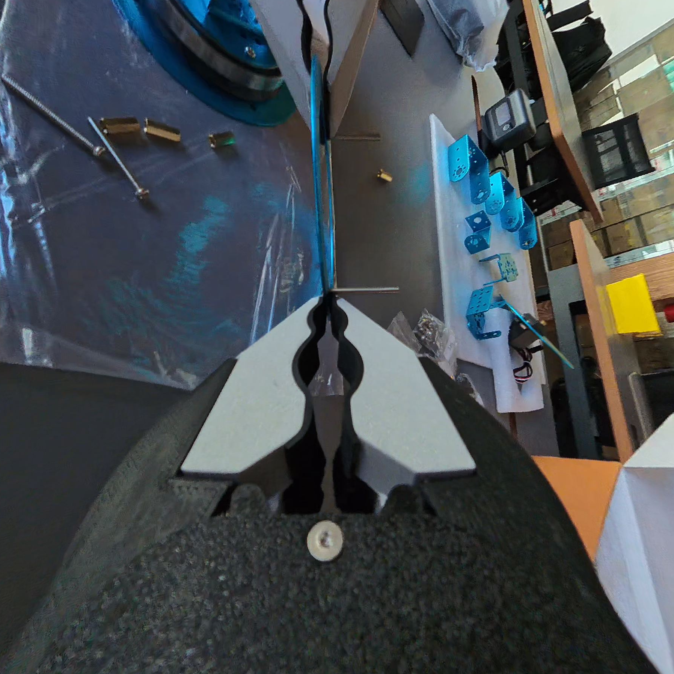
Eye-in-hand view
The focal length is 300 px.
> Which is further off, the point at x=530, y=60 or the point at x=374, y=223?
the point at x=530, y=60
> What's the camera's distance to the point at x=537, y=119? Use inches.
52.2 in
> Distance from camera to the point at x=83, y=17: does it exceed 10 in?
no
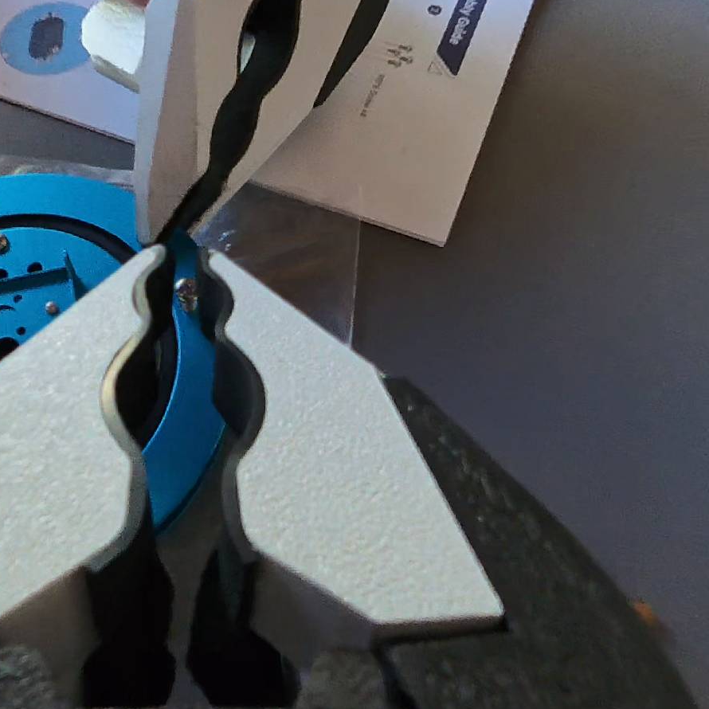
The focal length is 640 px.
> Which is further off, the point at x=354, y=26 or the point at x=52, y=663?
the point at x=354, y=26
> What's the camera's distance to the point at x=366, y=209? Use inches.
8.4 in
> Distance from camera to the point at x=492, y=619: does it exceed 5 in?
no
